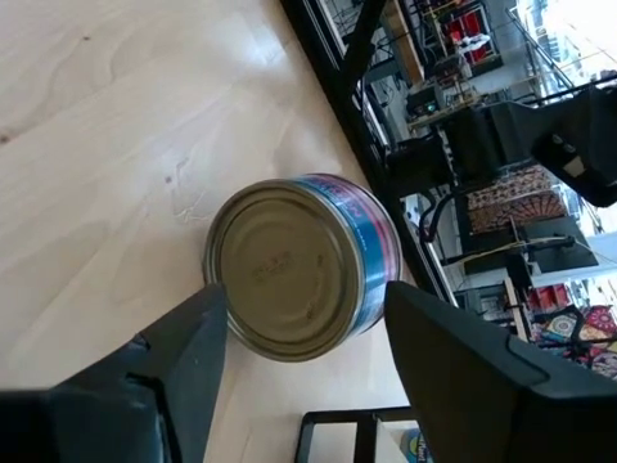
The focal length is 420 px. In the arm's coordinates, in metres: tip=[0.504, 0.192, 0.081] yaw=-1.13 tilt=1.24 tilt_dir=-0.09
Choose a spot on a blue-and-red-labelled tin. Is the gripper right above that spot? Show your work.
Blue-and-red-labelled tin: pixel (304, 252)
Going straight down, the gripper lands at: (111, 352)
Error right in the picture ≈ 0.035 m
Error up in the picture ≈ 0.037 m
Picture right, in the arm's axes = (cos(yaw), sin(yaw)) = (cos(-1.13), sin(-1.13)) = (0.427, -0.904)
Picture up, in the arm's axes = (-sin(yaw), cos(yaw)) = (0.904, 0.427)
Move = error right · picture right + error up · picture up = 0.035 · (0.427, -0.904) + 0.037 · (0.904, 0.427) = (0.048, -0.016) m
Target = tip + move = (0.504, 0.192) + (0.048, -0.016) = (0.552, 0.176) m
Length of the move = √(0.048² + (-0.016)²) = 0.051 m
Lined up (within 0.02 m)? 0.051 ≥ 0.02, so no
